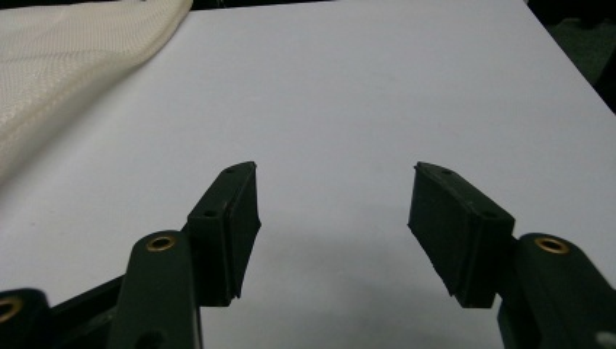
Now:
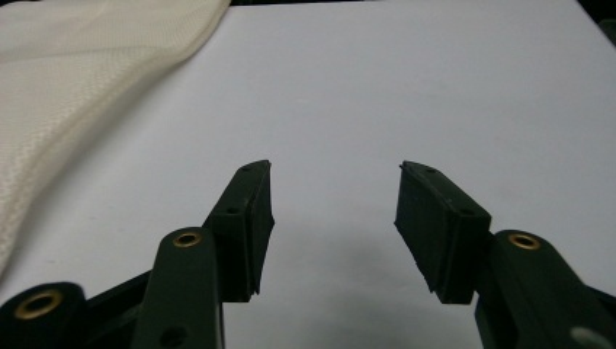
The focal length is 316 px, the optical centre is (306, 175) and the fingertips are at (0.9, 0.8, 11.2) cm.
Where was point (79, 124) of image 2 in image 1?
[19, 128]
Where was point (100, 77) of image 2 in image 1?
[45, 81]
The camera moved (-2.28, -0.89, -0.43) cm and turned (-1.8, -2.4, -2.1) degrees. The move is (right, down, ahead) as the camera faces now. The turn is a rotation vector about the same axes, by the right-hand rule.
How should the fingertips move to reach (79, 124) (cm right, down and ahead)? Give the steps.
In image 1: (19, 128)
Lens distortion: small
Corrected for the turn = (19, 128) rotated by (1.8, 2.4, 2.1) degrees = (43, 110)
Parallax in x = 43 - 79 = -36 px
Pixels from centre = 43 - 306 = -263 px
Depth = (focal length * move right - pixels from centre * move ahead) / parallax = (316 * (-2.28) - (-263) * (-0.43)) / (-36) = (-720.48 - 113.09) / (-36) = -833.57 / (-36) = 23.2 cm
Right of the camera: about -16.9 cm
Down from the camera: about -3.8 cm
Offset = (right, down, depth) - fingertips = (-16.9, -3.8, 23.2) - (0.9, 0.8, 11.2) = (-17.8, -4.6, 12.0) cm
Between the fingers? no
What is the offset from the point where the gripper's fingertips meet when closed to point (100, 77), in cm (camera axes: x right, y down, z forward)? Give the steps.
In image 1: (45, 81)
Lens distortion: small
Corrected for the turn = (45, 81) rotated by (1.8, 2.4, 2.1) degrees = (68, 64)
Parallax in x = 68 - 100 = -32 px
Pixels from centre = 68 - 306 = -238 px
Depth = (focal length * move right - pixels from centre * move ahead) / parallax = (316 * (-2.28) - (-238) * (-0.43)) / (-32) = (-720.48 - 102.34) / (-32) = -822.82 / (-32) = 25.7 cm
Right of the camera = (x - centre x) * depth / focal length = (100 - 306) * 25.7 / 316 = -16.8 cm
Down from the camera = (y - centre y) * depth / focal length = (77 - 175) * 25.7 / 316 = -8.0 cm
Offset = (right, down, depth) - fingertips = (-16.8, -8.0, 25.7) - (0.9, 0.8, 11.2) = (-17.7, -8.8, 14.5) cm
Between the fingers? no
